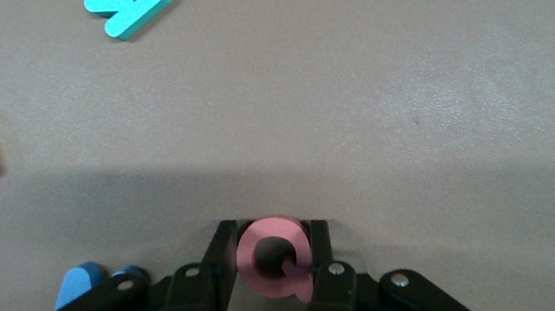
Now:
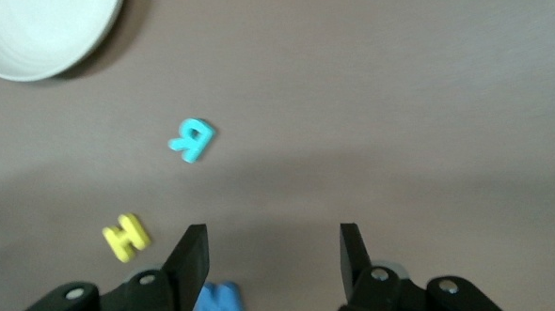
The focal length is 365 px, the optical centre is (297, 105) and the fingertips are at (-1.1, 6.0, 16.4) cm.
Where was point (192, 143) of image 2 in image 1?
[128, 7]
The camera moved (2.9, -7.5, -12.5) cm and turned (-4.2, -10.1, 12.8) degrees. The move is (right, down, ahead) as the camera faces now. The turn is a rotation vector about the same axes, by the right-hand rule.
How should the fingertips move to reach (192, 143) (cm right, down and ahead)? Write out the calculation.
Same point in image 1: (128, 7)
Lens distortion: small
With the camera's turn undone = (128, 7) rotated by (4.2, 10.1, -12.8) degrees = (179, 17)
Parallax in y = 17 − 143 = -126 px
Pixels from centre = 17 − 105 = -88 px
Depth = (focal length × move down − pixels from centre × move ahead) ÷ parallax = (365 × (-7.5) − (-88) × (-12.5)) ÷ (-126) = (-2737.5 − 1100) ÷ (-126) = -3837.5 ÷ (-126) = 30.5 cm
Right of the camera = (x − centre x) × depth ÷ focal length = (192 − 297) × 30.5 ÷ 365 = -8.8 cm
Down from the camera = (y − centre y) × depth ÷ focal length = (143 − 105) × 30.5 ÷ 365 = 3.2 cm
Offset = (right, down, depth) − fingertips = (-8.8, 3.2, 30.5) − (-1.1, 6.0, 16.4) = (-7.7, -2.8, 14.1) cm
Is that point where the fingertips would close? no
